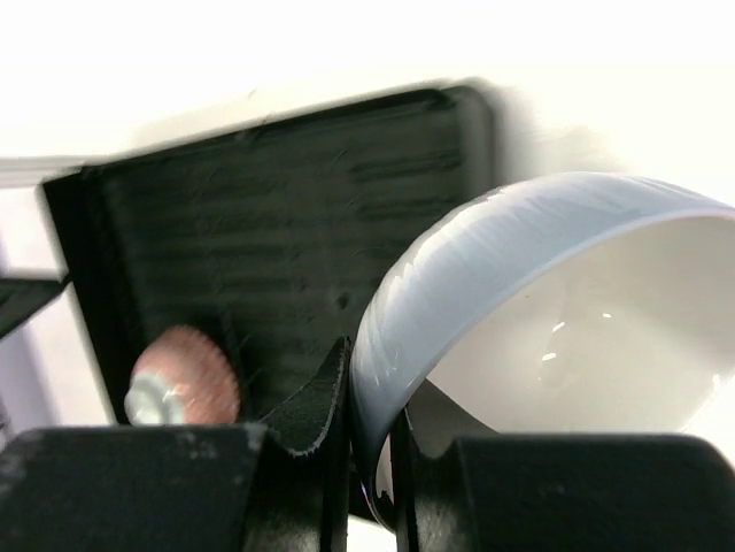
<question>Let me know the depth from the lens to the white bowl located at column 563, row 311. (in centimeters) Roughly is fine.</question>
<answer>16</answer>
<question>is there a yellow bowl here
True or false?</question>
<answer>False</answer>
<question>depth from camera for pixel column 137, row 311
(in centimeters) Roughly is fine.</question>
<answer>50</answer>
